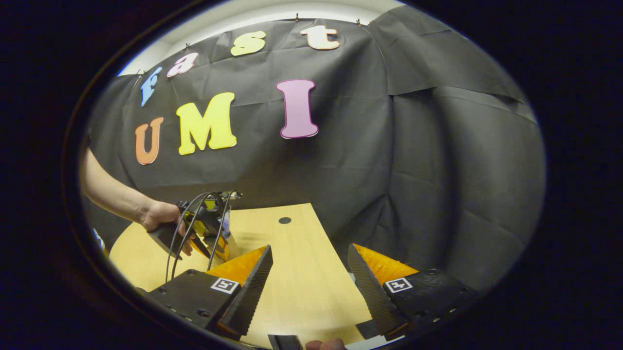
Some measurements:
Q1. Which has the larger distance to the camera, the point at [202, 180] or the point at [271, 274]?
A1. point at [202, 180]

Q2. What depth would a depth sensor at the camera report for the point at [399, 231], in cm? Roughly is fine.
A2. 63

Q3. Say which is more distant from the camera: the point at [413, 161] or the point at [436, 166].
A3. point at [413, 161]

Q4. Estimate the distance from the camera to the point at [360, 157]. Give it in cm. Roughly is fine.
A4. 69

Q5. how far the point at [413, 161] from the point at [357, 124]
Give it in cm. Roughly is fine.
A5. 32

